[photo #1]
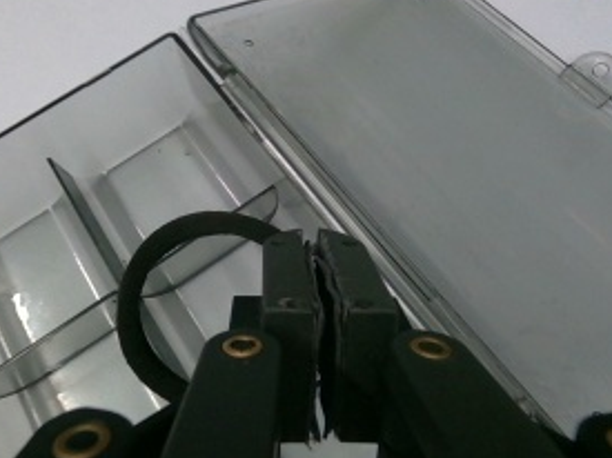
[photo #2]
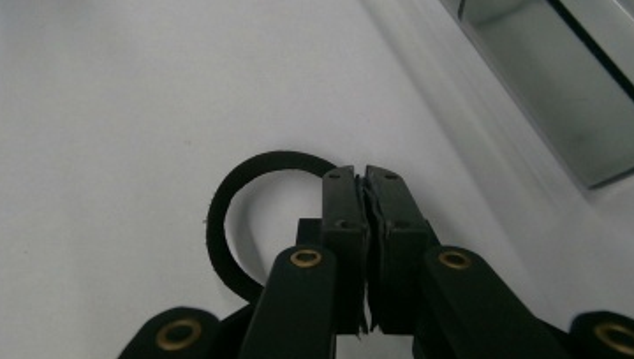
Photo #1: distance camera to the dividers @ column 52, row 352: 151 mm
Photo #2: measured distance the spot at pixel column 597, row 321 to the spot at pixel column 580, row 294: 56 mm
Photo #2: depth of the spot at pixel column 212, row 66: 139 mm
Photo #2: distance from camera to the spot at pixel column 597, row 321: 54 mm
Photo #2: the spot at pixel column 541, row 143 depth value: 112 mm
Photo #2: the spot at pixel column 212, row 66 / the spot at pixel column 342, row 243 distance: 96 mm
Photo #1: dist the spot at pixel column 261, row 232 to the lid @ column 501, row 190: 99 mm
